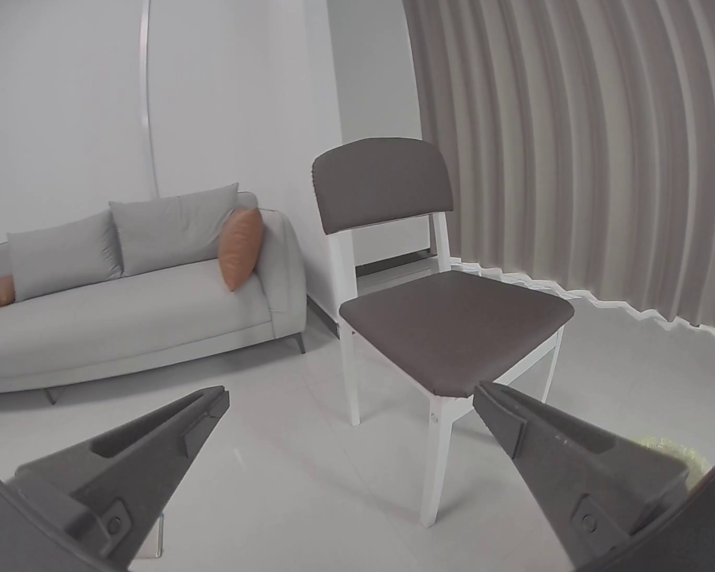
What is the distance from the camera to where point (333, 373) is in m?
1.03

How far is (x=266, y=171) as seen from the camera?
162.9 centimetres

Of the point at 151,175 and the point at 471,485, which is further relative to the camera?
the point at 151,175

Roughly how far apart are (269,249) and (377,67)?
1746 mm

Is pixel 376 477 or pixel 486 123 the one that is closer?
pixel 376 477

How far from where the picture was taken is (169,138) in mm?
1310

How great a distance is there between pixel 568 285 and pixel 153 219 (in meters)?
2.34

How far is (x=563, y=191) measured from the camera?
1.26 metres

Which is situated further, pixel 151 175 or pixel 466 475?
pixel 151 175

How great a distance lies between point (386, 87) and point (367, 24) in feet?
1.86

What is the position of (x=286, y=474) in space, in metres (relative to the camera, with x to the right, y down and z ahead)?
(-0.178, 0.503, 0.628)

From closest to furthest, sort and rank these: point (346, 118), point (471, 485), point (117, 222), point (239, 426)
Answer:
1. point (471, 485)
2. point (239, 426)
3. point (117, 222)
4. point (346, 118)

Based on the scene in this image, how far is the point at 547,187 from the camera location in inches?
52.70

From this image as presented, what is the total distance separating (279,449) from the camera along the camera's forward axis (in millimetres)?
708

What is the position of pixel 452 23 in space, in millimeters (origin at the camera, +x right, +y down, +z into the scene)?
(735, -1877, 1375)

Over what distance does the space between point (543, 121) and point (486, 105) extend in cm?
43.0

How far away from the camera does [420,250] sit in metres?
2.35

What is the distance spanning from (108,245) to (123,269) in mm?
158

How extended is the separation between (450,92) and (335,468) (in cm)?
228.8

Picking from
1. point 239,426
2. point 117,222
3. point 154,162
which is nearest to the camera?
point 239,426

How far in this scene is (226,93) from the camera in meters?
1.36

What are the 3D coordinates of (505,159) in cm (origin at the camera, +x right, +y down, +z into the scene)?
(94.5, -76.8, 146.7)

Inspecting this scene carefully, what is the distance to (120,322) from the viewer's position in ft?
2.56
